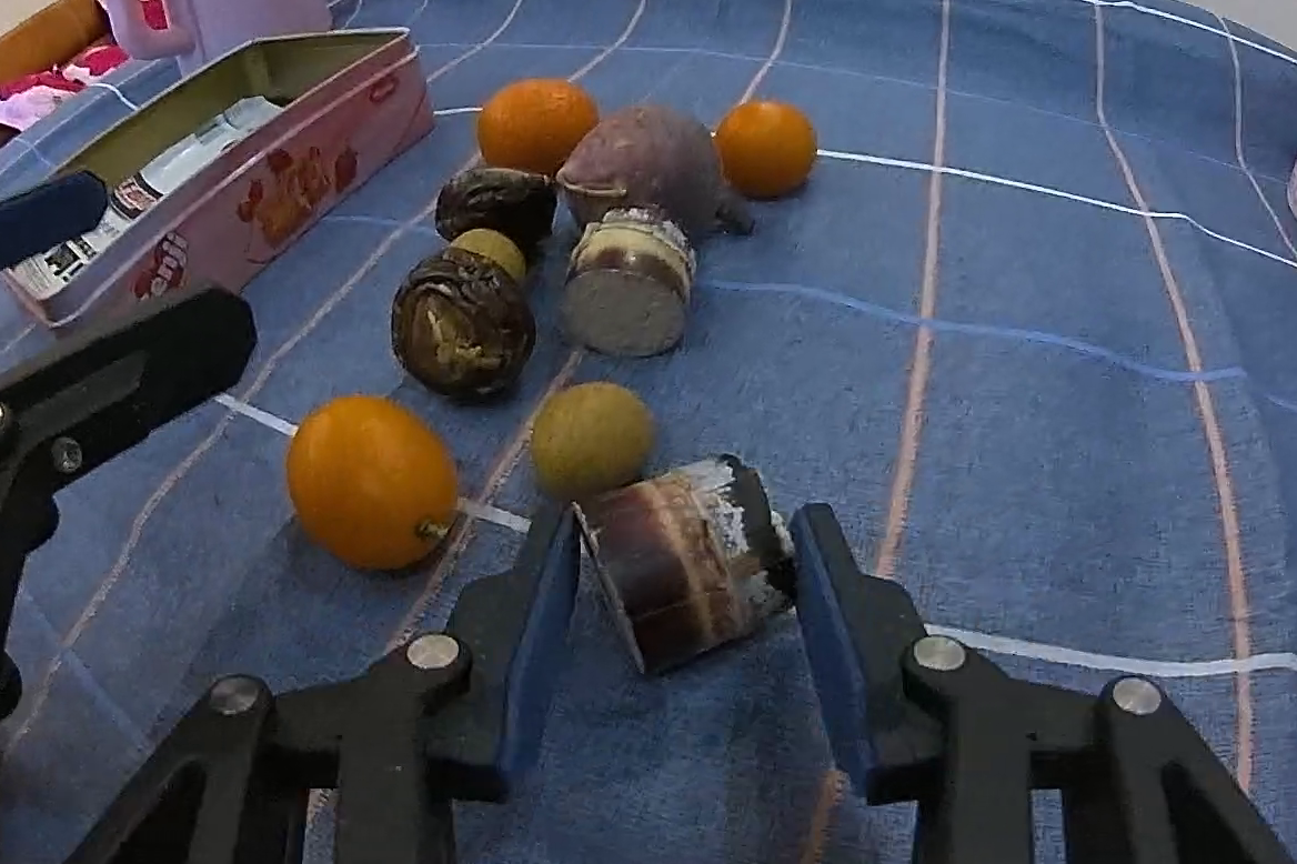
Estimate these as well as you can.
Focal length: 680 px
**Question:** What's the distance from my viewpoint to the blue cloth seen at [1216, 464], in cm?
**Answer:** 13.5 centimetres

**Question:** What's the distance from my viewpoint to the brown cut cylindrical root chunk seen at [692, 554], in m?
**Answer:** 0.105 metres

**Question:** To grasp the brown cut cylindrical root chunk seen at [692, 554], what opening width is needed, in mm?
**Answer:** 31 millimetres

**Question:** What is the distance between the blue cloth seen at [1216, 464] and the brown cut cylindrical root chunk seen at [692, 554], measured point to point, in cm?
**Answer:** 14.2 centimetres

